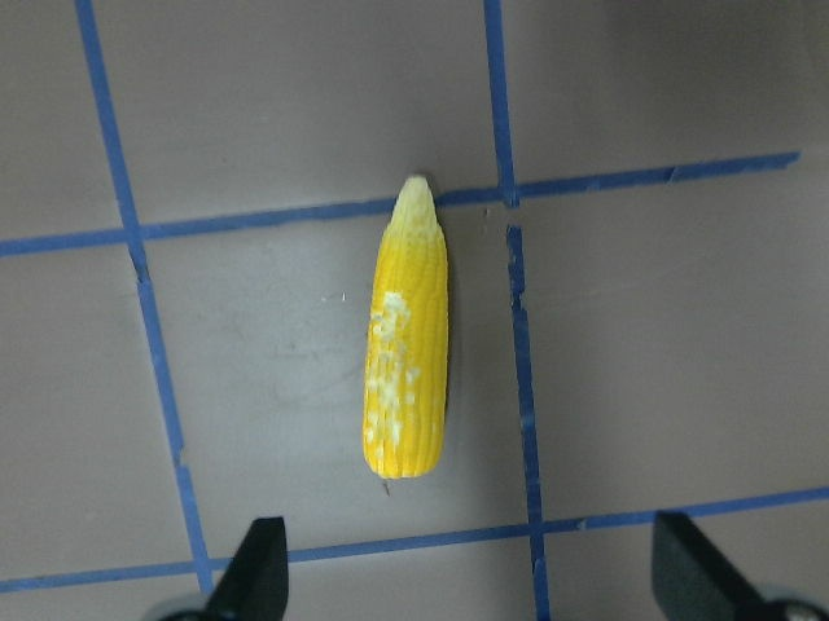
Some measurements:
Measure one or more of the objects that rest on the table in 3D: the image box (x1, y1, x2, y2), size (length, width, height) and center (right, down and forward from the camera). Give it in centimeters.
- yellow corn cob: [363, 176, 448, 479], [17.8, 4.9, 4.7], [-0.5, 1.1, 37.1] cm

